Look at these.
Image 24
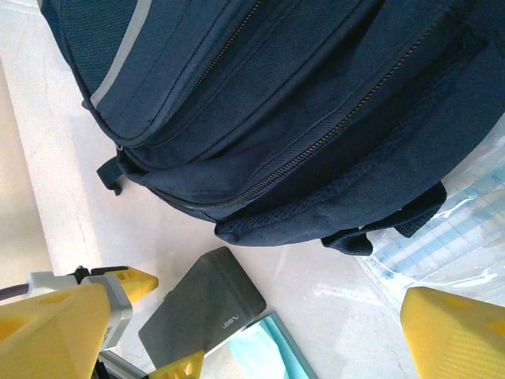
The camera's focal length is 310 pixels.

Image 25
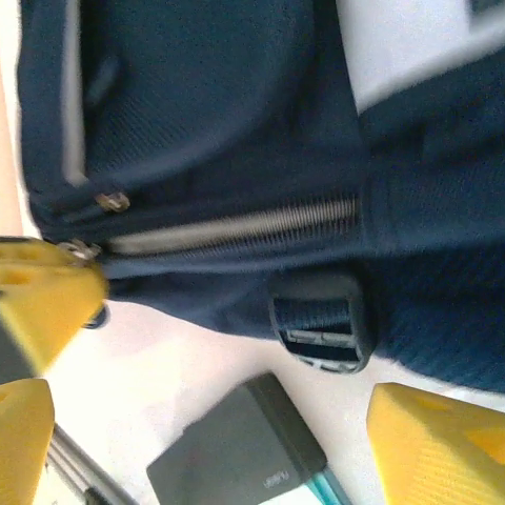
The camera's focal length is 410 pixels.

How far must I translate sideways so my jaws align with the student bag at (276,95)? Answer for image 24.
Right by 10 mm
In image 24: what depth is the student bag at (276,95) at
About 145 mm
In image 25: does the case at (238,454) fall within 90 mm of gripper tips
No
